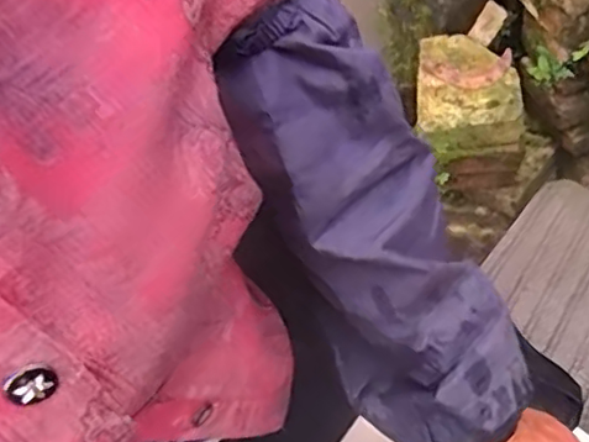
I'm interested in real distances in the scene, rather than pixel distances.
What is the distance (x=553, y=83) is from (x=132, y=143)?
0.999m

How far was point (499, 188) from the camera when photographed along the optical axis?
43.29 inches

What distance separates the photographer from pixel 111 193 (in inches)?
8.55

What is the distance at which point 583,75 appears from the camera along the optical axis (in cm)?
104.2

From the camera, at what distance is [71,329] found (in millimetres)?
217

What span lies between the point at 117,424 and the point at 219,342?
15.0cm

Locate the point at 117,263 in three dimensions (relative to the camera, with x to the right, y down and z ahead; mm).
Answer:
(-49, 12, 223)

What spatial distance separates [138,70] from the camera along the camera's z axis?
0.215m

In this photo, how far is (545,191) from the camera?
0.739m

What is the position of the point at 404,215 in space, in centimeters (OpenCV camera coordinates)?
(6.0, -0.3, 37.3)

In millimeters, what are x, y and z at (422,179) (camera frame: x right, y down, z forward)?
(72, -23, 385)

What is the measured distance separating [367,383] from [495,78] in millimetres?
776

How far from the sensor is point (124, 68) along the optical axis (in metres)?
0.213

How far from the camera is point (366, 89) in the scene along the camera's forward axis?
0.338m

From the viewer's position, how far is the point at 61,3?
20.2cm
